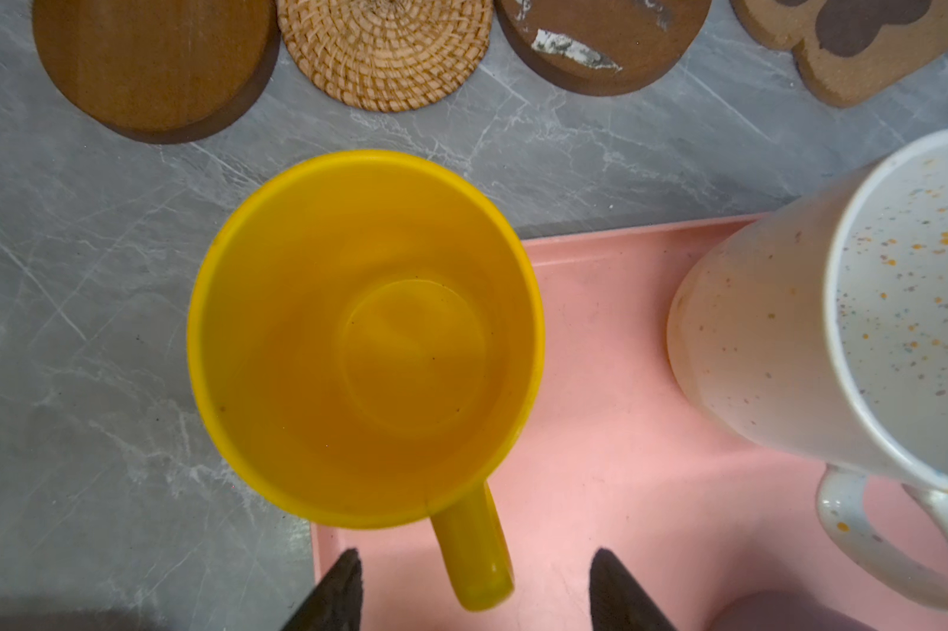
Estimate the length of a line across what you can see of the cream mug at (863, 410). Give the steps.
Actual size ≈ 12.3 cm
Edge pixels: (863, 168), (863, 567)
Size in the image = 567 - 168 = 399 px
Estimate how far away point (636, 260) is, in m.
0.20
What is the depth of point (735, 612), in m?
0.18
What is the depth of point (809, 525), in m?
0.19
